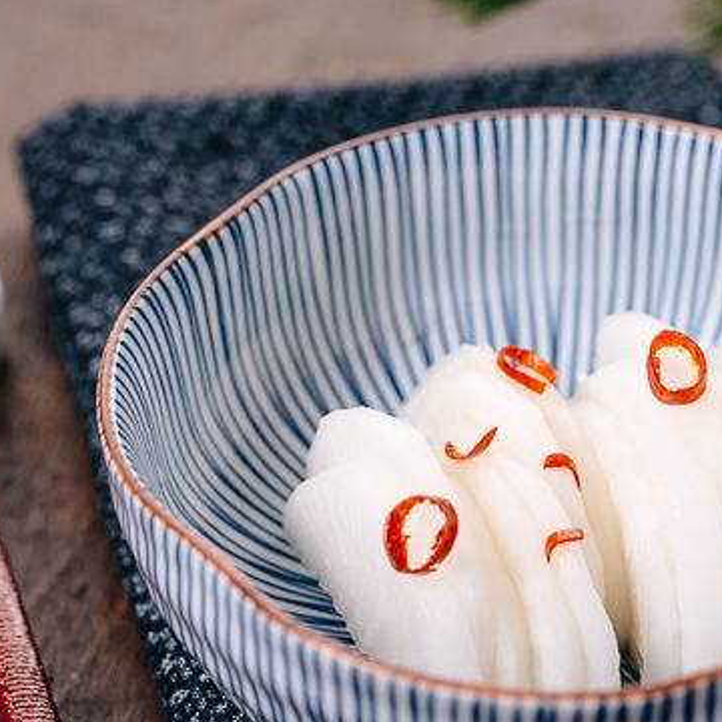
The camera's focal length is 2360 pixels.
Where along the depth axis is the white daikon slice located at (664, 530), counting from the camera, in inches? about 11.6 inches
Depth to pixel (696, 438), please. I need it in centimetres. about 30.5 centimetres
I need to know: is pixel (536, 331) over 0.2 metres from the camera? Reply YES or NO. YES
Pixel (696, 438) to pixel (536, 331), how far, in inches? about 2.6 inches
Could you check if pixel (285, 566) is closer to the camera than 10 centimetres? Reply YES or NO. NO
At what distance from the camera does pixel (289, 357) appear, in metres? about 0.351 metres
